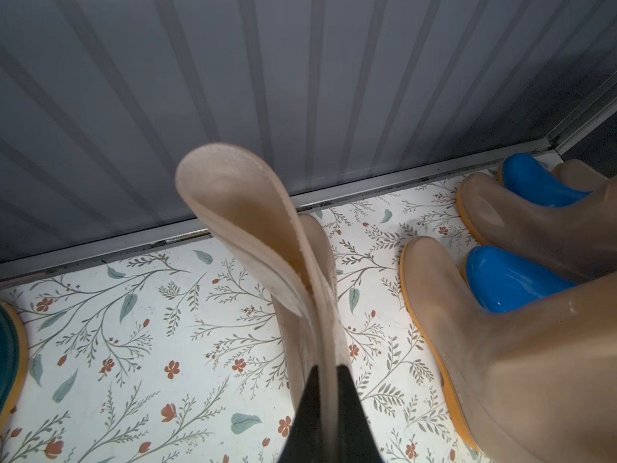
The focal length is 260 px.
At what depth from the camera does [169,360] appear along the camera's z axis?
0.310 meters

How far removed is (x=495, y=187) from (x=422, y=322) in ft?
0.729

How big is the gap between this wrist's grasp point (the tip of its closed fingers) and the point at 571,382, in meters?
0.185

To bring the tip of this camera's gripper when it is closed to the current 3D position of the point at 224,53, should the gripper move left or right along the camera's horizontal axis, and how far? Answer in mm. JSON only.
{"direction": "left", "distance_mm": 77}

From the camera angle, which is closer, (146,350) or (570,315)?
(570,315)

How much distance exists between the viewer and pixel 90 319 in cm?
32.6

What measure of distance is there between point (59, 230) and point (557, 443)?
54.7 cm

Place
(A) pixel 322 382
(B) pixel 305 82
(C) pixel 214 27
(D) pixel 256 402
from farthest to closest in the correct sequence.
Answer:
(D) pixel 256 402 → (B) pixel 305 82 → (C) pixel 214 27 → (A) pixel 322 382

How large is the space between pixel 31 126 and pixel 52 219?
13.9cm

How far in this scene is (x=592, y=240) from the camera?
0.273 metres

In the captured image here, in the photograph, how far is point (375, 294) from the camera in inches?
13.72

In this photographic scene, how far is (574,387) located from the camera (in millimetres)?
159

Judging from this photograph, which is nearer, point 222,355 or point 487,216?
point 222,355

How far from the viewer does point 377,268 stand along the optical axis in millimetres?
364

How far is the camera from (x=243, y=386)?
0.300 m

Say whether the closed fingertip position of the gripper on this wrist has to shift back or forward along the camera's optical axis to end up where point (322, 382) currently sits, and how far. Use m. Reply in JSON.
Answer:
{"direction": "back", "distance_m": 0.022}

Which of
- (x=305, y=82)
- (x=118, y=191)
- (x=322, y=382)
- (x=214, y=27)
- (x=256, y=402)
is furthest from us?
(x=118, y=191)

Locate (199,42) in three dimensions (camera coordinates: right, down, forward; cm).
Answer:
(-8.4, -14.0, 21.1)

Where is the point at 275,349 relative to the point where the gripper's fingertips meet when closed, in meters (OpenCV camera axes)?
(-0.045, 0.083, 0.222)

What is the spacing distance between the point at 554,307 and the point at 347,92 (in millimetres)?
263

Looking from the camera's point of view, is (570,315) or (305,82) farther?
(305,82)

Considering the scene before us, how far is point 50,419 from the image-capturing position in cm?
28.6

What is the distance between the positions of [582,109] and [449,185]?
0.998 ft

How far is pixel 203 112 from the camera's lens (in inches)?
10.40

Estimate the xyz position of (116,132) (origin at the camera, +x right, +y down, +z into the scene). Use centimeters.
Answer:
(-17.9, -8.7, 25.8)

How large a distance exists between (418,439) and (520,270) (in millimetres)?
229

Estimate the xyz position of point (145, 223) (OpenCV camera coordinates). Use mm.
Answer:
(-230, -10, 387)
